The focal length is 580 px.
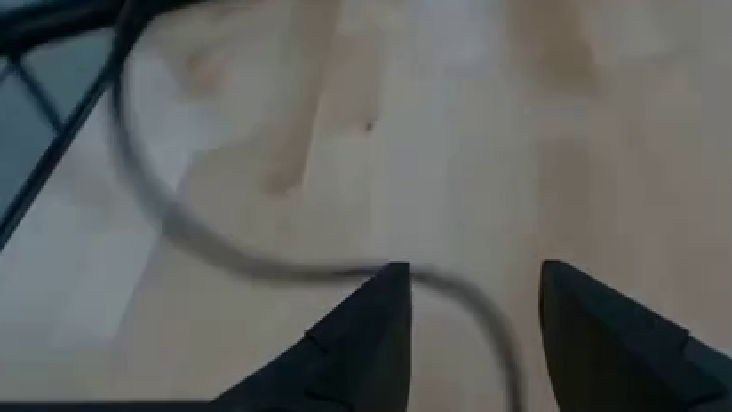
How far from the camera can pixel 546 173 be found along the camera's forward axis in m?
0.274

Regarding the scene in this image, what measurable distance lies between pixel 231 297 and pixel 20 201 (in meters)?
0.217

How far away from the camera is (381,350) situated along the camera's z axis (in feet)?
0.241

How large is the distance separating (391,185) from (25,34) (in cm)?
49.5

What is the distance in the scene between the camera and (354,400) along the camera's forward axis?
0.062 metres

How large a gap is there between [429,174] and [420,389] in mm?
117

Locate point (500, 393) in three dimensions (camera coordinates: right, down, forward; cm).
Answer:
(5.0, 6.9, 21.1)

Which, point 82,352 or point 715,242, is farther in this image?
point 82,352

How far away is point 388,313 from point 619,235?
0.617ft

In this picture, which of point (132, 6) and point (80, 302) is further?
point (132, 6)

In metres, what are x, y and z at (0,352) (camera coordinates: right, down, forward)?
(-0.187, 0.075, 0.318)

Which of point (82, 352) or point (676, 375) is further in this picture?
point (82, 352)

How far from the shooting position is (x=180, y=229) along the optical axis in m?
0.336

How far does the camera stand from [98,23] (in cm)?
58.0

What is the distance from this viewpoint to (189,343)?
27.8 centimetres

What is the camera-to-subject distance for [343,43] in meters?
0.420

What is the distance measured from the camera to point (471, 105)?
1.071 feet

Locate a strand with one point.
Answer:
[498,331]
